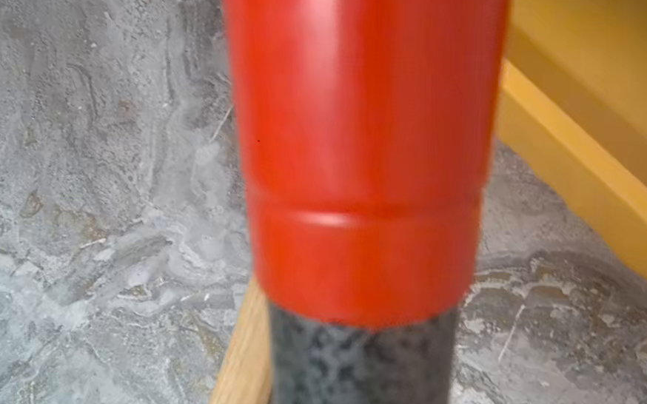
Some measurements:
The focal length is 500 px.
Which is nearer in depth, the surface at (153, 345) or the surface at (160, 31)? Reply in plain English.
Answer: Pretty sure it's the surface at (153, 345).
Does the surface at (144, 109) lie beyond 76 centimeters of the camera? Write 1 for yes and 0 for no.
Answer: 0
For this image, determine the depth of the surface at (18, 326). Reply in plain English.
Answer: That's 27.4 centimeters.
